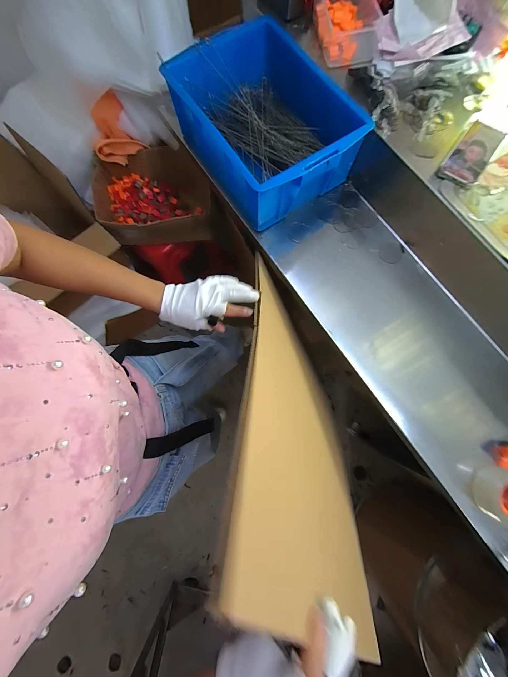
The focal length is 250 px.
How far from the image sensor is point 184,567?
3.704 ft

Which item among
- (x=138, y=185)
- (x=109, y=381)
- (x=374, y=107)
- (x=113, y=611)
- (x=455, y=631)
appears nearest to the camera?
(x=109, y=381)

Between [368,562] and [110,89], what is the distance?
6.246ft

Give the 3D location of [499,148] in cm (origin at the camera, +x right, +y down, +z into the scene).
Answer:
(50.7, -39.1, 51.8)

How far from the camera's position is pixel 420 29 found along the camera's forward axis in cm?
55.4

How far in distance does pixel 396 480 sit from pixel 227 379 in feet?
3.028

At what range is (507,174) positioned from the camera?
1.688ft

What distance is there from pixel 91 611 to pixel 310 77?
2082 mm

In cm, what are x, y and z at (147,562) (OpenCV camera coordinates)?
(-50.0, 104.6, 117.6)

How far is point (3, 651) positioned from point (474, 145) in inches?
36.23

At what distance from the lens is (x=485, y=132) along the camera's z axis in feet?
1.754

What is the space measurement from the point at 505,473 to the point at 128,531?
59.94 inches

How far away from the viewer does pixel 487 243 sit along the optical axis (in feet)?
1.617

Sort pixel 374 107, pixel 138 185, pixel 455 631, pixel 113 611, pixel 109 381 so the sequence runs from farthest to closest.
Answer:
1. pixel 113 611
2. pixel 138 185
3. pixel 455 631
4. pixel 374 107
5. pixel 109 381

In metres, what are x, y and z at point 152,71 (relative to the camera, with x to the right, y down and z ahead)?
(-0.285, -0.748, 0.705)

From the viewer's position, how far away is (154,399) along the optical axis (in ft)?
1.378

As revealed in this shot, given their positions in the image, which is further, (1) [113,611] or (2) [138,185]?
(1) [113,611]

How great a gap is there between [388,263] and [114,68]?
930mm

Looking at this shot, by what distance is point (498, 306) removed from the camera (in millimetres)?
628

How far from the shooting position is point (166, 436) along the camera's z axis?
41.3cm

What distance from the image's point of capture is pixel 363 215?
0.656 metres

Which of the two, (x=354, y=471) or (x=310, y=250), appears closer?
(x=310, y=250)

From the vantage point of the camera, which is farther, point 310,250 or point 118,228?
point 118,228
